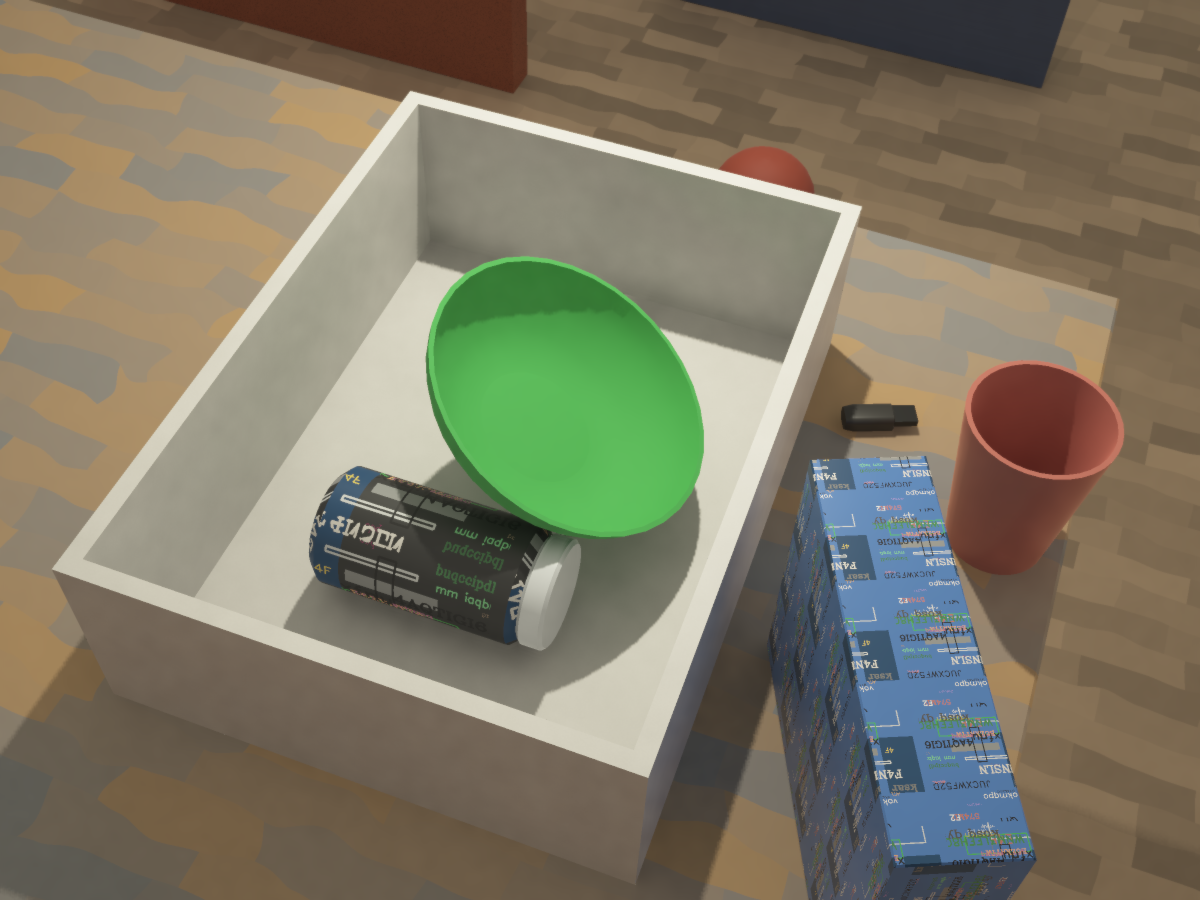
Question: please estimate depth for the cup seen at 1034,436
A rough figure will do.
Answer: approximately 0.81 metres

Question: how much further back is the bowl seen at 563,399 compared to the box seen at 889,698
A rough figure will do.
Answer: approximately 0.25 metres

Question: I want to know how far the spot at pixel 676,477 is from the camera. A rough figure will do.
Answer: approximately 0.80 metres

Question: Which of these two is further from the camera: the jar seen at 444,558, the spot at pixel 346,435?
Answer: the spot at pixel 346,435

Question: the spot at pixel 519,589 vs the spot at pixel 379,170, which is further away
Answer: the spot at pixel 379,170

Question: From this vantage point, how far off is the spot at pixel 372,630? A rough figure will do.
Answer: approximately 0.78 metres

Question: Report the point-to-point distance between the jar seen at 444,558 and the cup seen at 1034,436. A rough figure will do.
Answer: approximately 0.35 metres

Question: Between the spot at pixel 478,371 and the spot at pixel 1116,173, what's closest to the camera?
Answer: the spot at pixel 478,371

